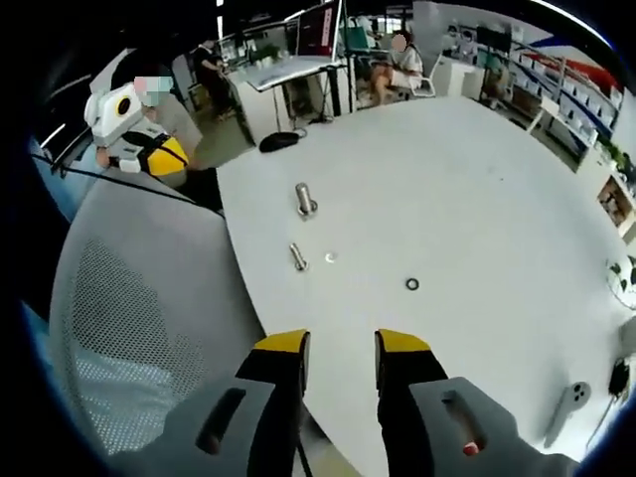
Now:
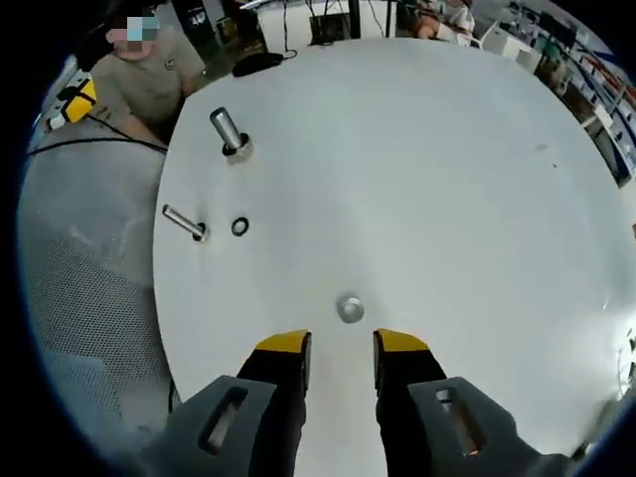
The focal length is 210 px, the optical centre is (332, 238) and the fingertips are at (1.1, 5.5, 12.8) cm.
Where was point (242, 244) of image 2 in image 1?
[336, 268]
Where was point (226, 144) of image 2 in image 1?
[302, 207]
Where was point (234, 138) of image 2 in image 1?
[308, 203]
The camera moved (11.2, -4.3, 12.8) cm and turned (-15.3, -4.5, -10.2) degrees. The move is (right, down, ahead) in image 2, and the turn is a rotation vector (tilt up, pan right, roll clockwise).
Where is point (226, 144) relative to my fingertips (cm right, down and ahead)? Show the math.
Same point in image 1: (302, 207)
Lens distortion: too large to triangulate
Estimated depth ≈ 20.2 cm
Right of the camera ≈ -12.2 cm
Down from the camera ≈ -10.8 cm
Offset = (right, down, depth) − fingertips = (-12.2, -10.8, 20.2) − (1.1, 5.5, 12.8) = (-13.3, -16.3, 7.4) cm
Is that point where the fingertips would close? no
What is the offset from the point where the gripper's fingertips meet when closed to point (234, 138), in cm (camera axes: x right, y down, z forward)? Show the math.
Same point in image 1: (308, 203)
Lens distortion: too large to triangulate
Estimated depth ≈ 18.9 cm
Right of the camera ≈ -10.5 cm
Down from the camera ≈ -10.7 cm
Offset = (right, down, depth) − fingertips = (-10.5, -10.7, 18.9) − (1.1, 5.5, 12.8) = (-11.6, -16.2, 6.1) cm
Is that point where the fingertips would close? no
